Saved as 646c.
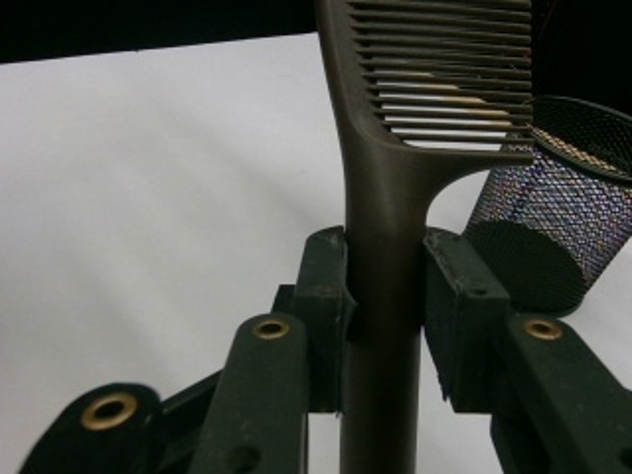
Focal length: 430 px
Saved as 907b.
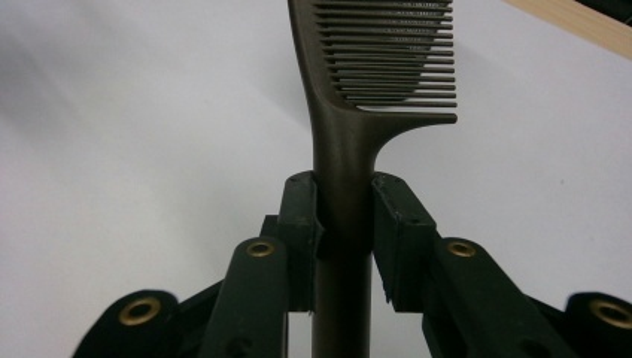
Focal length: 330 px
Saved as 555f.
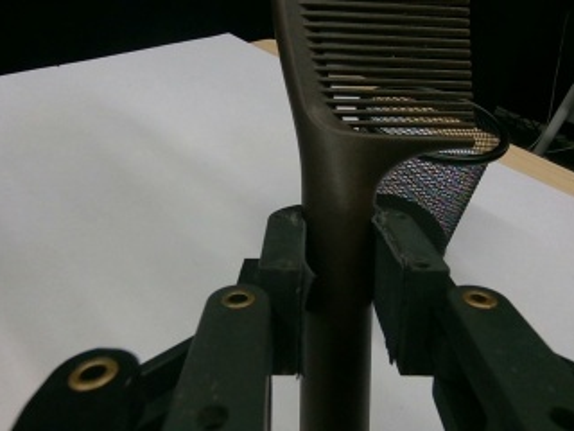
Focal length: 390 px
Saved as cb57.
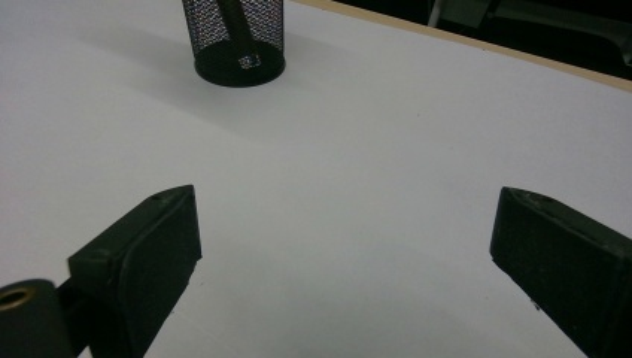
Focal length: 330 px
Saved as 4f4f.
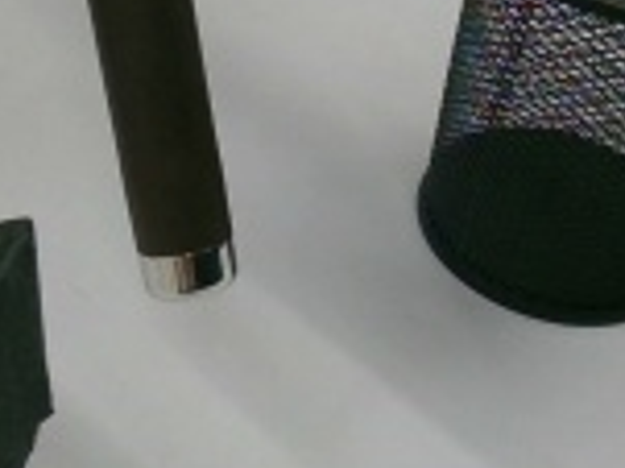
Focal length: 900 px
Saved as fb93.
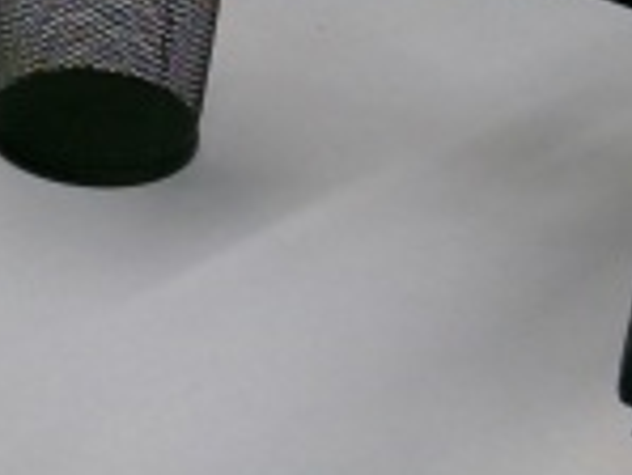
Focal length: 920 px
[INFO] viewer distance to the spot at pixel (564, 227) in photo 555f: 31.5 cm
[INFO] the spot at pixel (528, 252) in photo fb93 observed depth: 35.3 cm
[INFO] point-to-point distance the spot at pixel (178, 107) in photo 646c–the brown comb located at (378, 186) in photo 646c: 33.5 cm
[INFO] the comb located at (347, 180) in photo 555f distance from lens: 8.0 cm
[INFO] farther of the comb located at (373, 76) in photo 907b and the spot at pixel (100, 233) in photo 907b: The spot at pixel (100, 233) in photo 907b
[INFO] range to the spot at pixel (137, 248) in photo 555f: 26.2 cm
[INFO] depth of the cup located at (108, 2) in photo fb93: 28.8 cm
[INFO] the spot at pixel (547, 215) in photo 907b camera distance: 21.9 cm
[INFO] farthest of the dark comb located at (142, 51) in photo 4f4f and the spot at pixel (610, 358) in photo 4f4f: The spot at pixel (610, 358) in photo 4f4f
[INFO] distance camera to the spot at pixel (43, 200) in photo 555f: 28.8 cm
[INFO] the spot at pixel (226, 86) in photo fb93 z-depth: 41.4 cm
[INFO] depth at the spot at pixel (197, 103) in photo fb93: 33.9 cm
